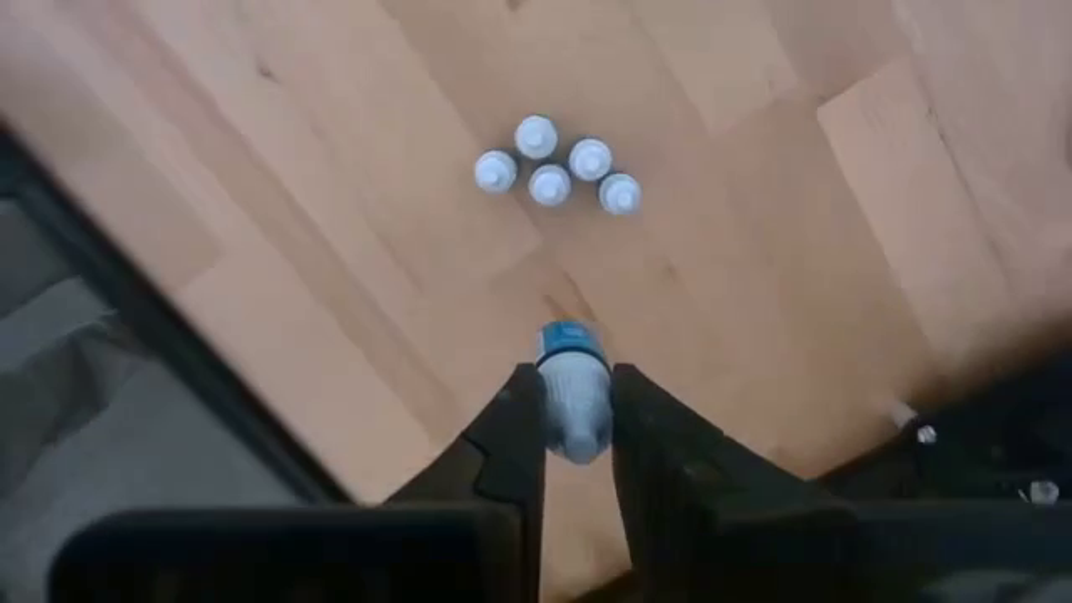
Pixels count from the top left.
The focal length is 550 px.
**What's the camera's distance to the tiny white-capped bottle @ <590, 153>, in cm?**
22.3 cm

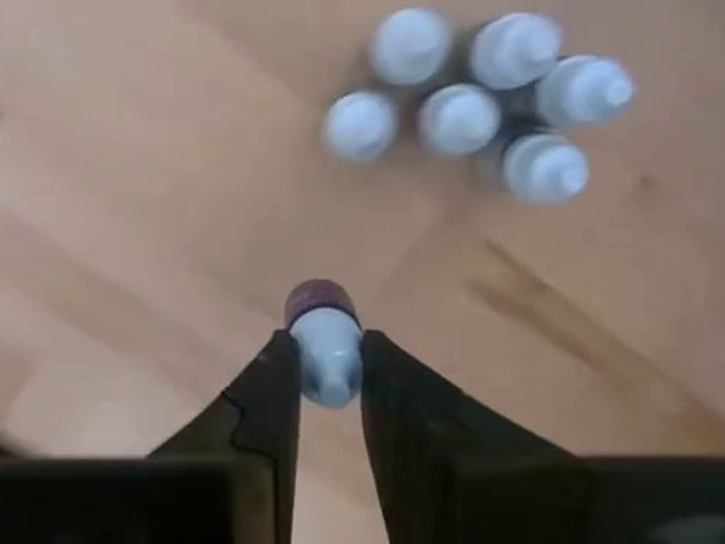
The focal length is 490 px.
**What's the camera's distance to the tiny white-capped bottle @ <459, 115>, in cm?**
11.8 cm

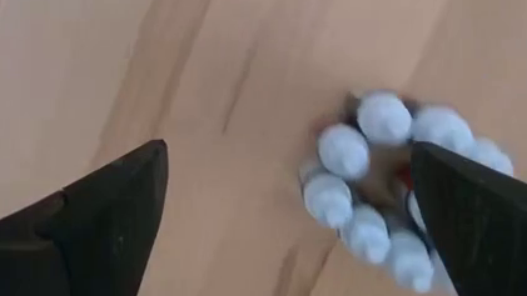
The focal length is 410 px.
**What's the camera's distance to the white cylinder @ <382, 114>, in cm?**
14.8 cm

